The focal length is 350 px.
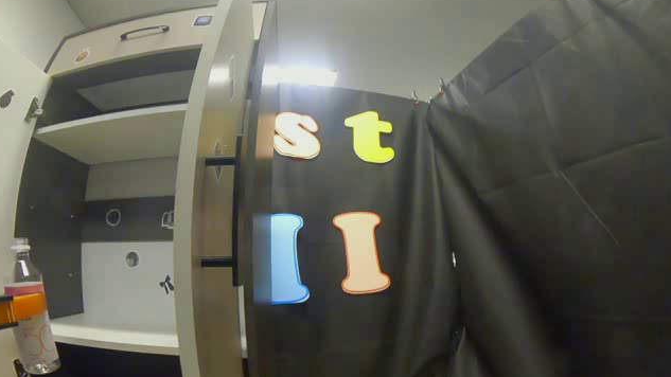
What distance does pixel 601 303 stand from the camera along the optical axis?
50.8cm

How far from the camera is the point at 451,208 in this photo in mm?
1136

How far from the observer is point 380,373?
941 mm

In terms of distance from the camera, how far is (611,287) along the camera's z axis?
49.3 centimetres

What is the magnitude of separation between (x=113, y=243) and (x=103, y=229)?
0.178 ft

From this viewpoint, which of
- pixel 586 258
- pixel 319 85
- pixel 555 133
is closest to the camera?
pixel 586 258

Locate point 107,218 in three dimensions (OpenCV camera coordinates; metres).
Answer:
(-0.595, 0.057, 0.738)

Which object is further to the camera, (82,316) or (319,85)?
(319,85)

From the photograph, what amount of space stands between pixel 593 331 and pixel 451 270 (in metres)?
0.59

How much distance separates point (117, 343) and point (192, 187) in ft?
1.40

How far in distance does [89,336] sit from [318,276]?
70.0 cm

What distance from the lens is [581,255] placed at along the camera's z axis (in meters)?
0.59

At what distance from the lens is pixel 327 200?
44.01 inches

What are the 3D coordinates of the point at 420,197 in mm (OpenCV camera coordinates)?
(308, 31, 1205)

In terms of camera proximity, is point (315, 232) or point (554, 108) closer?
point (554, 108)

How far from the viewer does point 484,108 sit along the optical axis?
1006mm

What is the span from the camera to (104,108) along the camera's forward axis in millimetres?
750

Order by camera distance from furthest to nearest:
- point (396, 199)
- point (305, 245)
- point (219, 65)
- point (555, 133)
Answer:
point (396, 199) > point (305, 245) > point (555, 133) > point (219, 65)

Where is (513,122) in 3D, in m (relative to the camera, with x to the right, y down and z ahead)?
(0.501, -0.239, 0.862)

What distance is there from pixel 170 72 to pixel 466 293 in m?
1.12

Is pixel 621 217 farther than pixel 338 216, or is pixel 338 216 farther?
pixel 338 216

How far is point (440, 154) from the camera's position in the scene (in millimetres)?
1262

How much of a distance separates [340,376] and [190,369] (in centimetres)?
87.7
